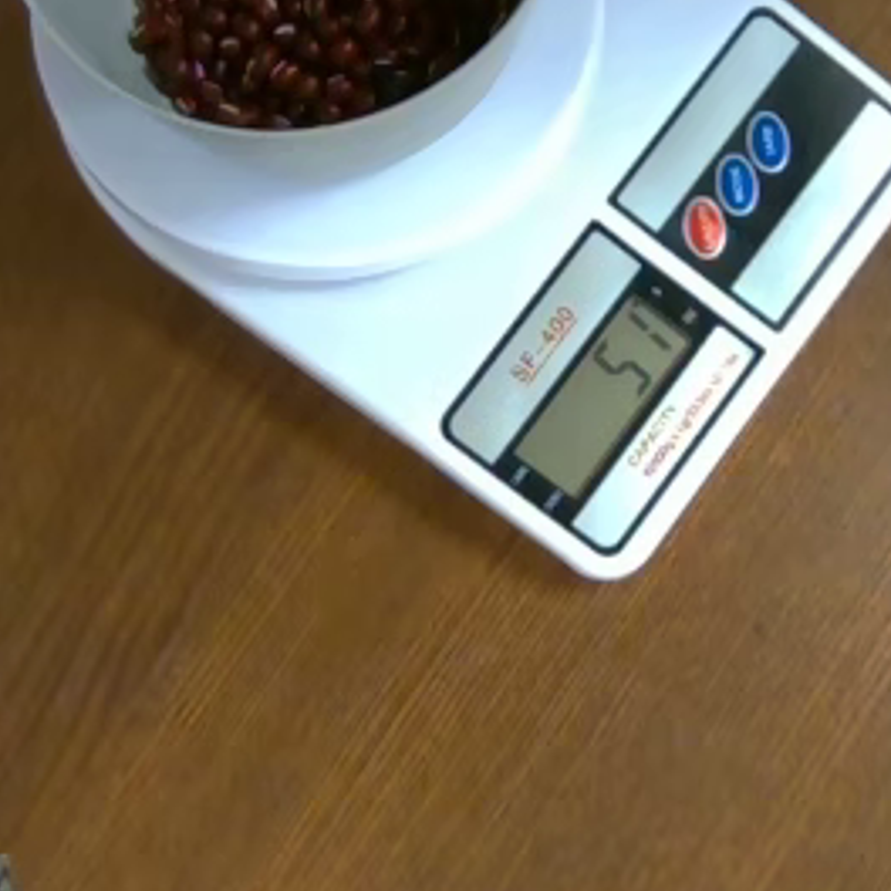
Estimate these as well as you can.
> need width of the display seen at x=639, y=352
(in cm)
2.1 centimeters
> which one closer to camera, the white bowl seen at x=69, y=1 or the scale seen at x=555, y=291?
the white bowl
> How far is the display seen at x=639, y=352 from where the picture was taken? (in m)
0.282 meters
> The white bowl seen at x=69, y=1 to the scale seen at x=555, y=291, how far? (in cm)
12.7 centimeters
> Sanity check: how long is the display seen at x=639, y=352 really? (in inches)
2.0 inches
